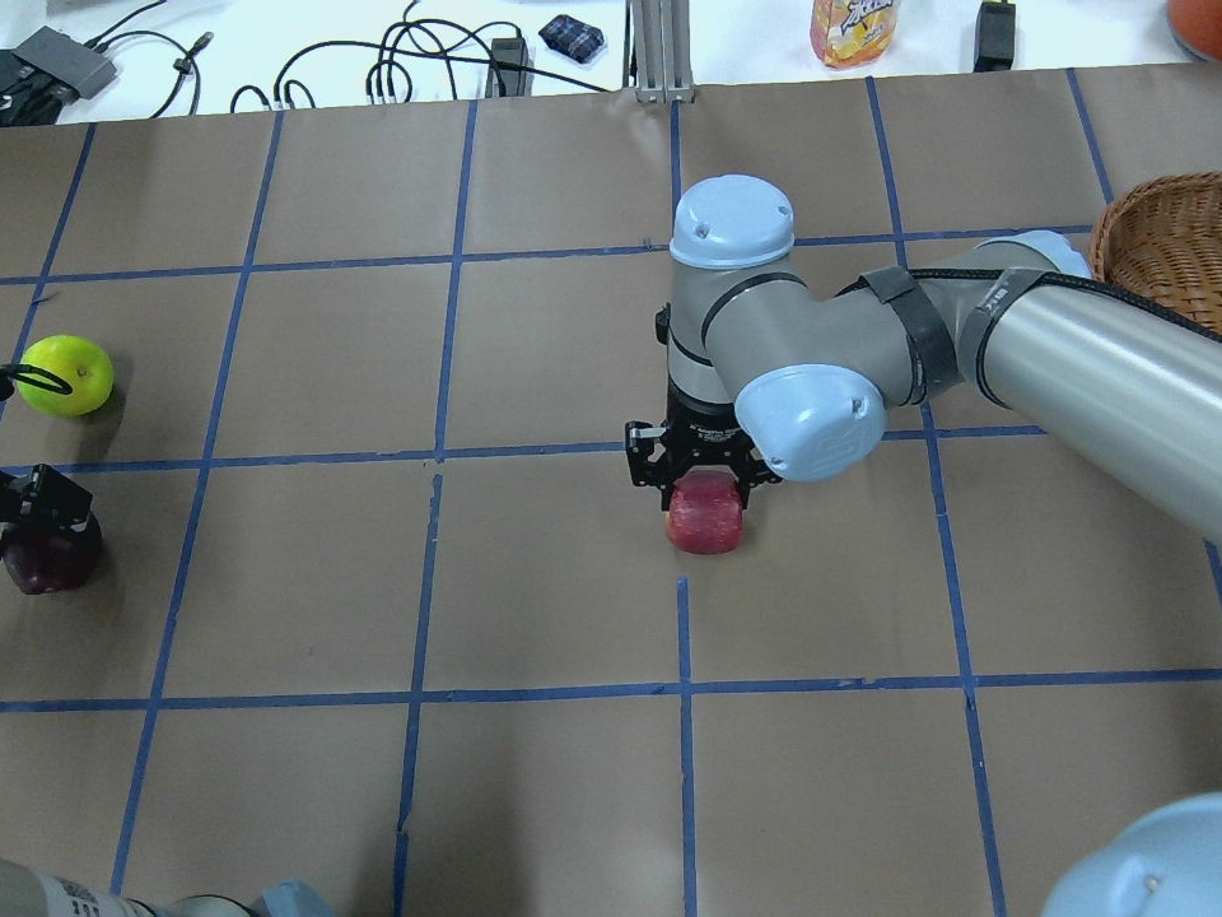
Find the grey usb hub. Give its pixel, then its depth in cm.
(74, 64), 122.7 cm
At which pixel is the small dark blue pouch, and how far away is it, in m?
(579, 41), 1.203 m
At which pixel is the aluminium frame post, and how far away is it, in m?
(660, 29), 0.973 m
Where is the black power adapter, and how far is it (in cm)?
(994, 23), 117.4 cm
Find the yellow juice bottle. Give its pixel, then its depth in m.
(844, 33), 1.143 m
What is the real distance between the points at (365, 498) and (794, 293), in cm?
52.7
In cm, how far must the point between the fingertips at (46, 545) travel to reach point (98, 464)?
11.2
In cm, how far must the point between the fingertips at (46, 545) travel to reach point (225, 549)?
15.4
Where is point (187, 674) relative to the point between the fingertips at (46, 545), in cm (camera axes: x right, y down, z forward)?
13.9, 11.6, -1.5
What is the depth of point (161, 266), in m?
1.011
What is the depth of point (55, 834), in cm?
76.3
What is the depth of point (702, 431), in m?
0.677
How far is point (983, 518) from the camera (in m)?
0.835
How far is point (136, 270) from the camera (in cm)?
101.0
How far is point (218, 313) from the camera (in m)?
0.983
